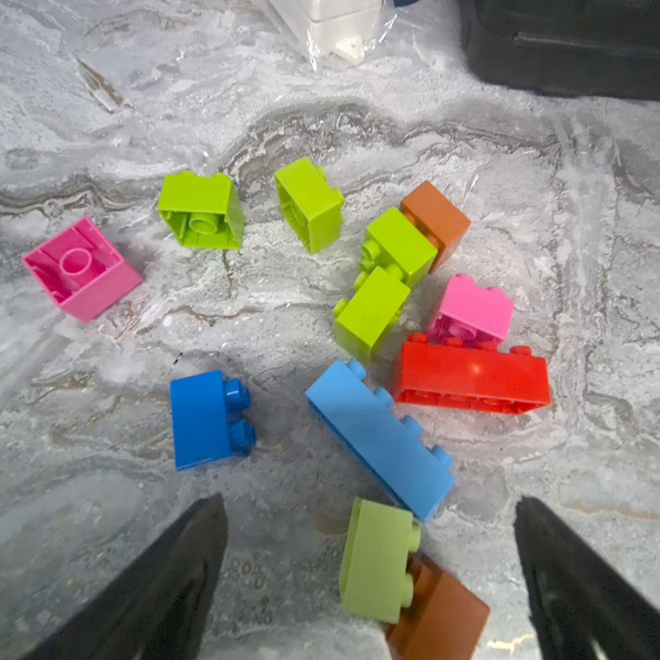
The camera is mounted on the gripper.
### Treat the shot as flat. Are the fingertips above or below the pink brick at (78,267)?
below

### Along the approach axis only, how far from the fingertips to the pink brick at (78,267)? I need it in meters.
roughly 0.101 m

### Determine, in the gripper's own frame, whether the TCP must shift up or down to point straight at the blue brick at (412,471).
down

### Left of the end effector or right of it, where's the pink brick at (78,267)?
left

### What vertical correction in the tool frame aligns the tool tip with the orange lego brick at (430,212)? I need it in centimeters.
4.7 cm up

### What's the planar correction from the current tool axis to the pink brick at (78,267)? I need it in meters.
0.136 m left / 0.028 m up

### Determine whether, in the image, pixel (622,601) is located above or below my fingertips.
below

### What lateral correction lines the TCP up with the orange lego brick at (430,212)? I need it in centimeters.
3.0 cm right

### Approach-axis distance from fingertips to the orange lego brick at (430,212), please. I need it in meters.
roughly 0.123 m

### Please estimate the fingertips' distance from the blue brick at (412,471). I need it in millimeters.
roughly 48 mm

